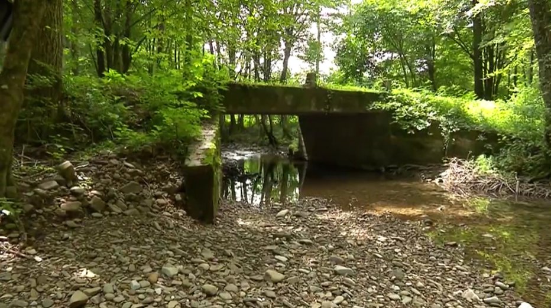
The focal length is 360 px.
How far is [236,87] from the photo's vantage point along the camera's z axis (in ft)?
28.6

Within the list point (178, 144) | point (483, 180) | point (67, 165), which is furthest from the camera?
point (483, 180)

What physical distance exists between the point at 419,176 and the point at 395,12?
8127 mm

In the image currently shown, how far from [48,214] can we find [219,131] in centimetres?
408

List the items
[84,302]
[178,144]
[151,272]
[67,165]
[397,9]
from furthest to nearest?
1. [397,9]
2. [178,144]
3. [67,165]
4. [151,272]
5. [84,302]

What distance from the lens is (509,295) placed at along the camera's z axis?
321 cm

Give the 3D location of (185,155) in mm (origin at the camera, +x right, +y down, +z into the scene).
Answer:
(-1124, 18, 4512)

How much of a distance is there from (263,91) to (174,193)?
18.1ft

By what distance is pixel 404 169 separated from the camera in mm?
10469

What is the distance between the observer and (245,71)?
18.7 meters

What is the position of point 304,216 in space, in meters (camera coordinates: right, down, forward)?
(0.43, 0.95, 5.49)

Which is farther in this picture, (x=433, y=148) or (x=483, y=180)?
(x=433, y=148)

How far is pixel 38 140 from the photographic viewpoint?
401 centimetres

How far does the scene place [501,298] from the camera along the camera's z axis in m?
3.14

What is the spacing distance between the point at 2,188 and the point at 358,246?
3408 mm

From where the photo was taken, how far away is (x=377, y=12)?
49.9 feet

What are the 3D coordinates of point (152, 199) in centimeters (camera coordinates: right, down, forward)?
(-128, 48, 376)

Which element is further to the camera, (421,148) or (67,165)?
(421,148)

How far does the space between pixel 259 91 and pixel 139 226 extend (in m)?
6.26

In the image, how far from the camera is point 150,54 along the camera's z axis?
995 centimetres

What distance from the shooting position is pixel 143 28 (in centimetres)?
902

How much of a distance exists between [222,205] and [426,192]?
476 cm
